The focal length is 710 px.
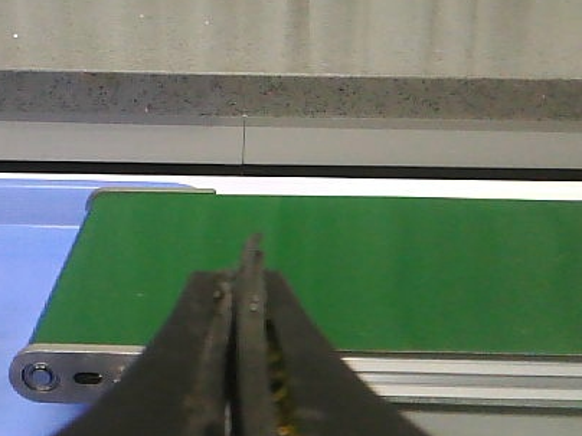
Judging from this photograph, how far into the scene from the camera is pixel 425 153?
0.63 meters

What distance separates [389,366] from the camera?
1.034 feet

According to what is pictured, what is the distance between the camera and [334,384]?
0.263 ft

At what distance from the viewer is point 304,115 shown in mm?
602

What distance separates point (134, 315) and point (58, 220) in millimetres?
217

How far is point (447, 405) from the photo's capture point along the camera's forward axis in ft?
1.14

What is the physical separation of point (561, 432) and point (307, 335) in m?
0.30

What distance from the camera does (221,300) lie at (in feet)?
0.33

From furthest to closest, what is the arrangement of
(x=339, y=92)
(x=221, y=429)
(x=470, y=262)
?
(x=339, y=92) > (x=470, y=262) > (x=221, y=429)

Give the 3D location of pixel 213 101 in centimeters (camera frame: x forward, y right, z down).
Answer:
(58.8, -6.5, -9.8)

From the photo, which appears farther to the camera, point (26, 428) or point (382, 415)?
point (26, 428)

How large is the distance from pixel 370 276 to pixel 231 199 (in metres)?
0.11

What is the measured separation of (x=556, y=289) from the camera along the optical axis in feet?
1.21

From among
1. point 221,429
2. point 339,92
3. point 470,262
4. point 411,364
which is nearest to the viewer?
point 221,429

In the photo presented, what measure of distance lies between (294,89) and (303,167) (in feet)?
0.25

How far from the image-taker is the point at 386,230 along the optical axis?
0.41 metres

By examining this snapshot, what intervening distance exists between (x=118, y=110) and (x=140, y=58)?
52 mm

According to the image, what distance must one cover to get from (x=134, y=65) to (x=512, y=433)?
15.72 inches

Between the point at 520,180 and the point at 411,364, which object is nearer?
the point at 411,364

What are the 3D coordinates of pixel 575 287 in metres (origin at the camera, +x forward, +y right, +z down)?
(0.374, 0.141, 0.034)

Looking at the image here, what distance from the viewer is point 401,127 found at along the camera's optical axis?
2.018ft

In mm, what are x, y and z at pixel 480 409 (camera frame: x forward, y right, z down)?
(349, 87, 88)

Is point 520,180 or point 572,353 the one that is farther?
point 520,180
